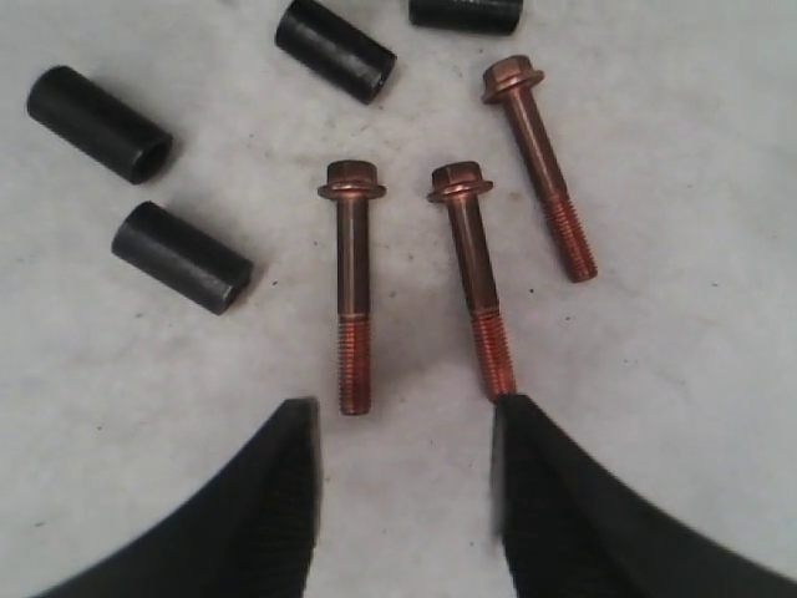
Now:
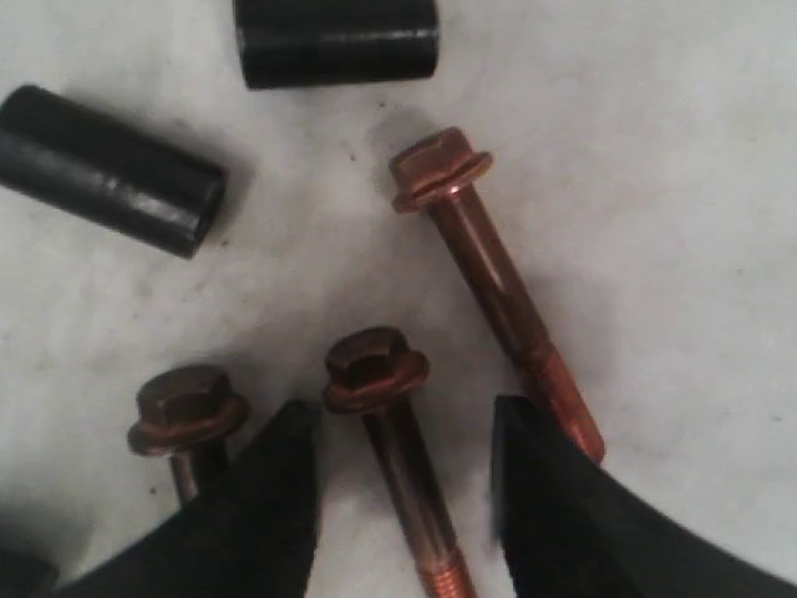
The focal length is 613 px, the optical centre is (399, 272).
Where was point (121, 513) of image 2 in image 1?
[296, 250]
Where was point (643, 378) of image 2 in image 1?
[626, 243]
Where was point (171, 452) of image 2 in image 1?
[343, 198]
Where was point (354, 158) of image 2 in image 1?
[460, 76]
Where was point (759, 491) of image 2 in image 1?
[704, 337]
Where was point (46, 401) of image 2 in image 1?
[267, 175]
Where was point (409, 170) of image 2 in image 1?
[495, 74]
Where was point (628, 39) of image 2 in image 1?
[628, 40]
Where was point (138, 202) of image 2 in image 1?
[347, 61]
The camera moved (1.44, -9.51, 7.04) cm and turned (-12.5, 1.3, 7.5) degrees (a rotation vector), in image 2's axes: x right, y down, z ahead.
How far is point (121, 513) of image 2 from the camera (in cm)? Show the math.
In image 1: (296, 250)
Lens distortion: small
Corrected for the turn = (296, 250) rotated by (12.5, -1.3, -7.5) degrees = (267, 128)
Shift in y = 128 - 513 = -385 px
Pixels from centre = 128 - 272 = -144 px
Depth = (focal length × move down - pixels from centre × move ahead) / shift = (613 × (-9.51) - (-144) × 7.04) / (-385) = (-5829.63 - (-1013.76)) / (-385) = -4815.87 / (-385) = 12.5 cm
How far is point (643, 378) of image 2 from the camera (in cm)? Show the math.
In image 1: (626, 243)
Lens distortion: small
Corrected for the turn = (626, 243) rotated by (12.5, -1.3, -7.5) degrees = (604, 77)
Shift in y = 77 - 378 = -301 px
Pixels from centre = 77 - 272 = -195 px
Depth = (focal length × move down - pixels from centre × move ahead) / shift = (613 × (-9.51) - (-195) × 7.04) / (-301) = (-5829.63 - (-1372.8)) / (-301) = -4456.83 / (-301) = 14.8 cm
